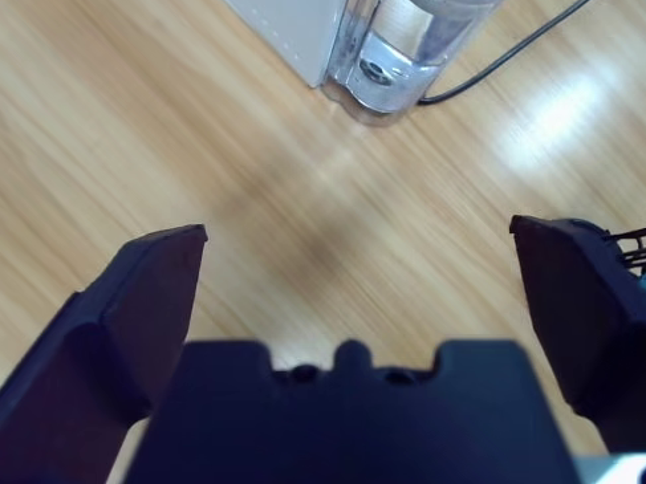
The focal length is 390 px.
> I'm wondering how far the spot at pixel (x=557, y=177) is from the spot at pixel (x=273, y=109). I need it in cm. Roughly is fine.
27 centimetres
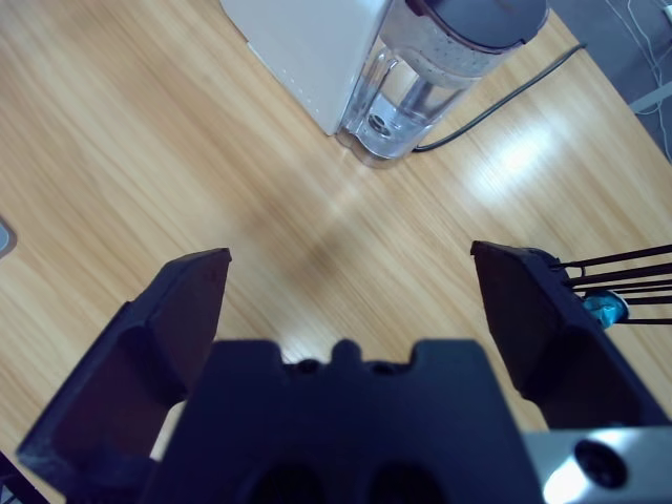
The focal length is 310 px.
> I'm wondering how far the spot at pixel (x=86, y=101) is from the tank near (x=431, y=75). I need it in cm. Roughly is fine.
29 centimetres
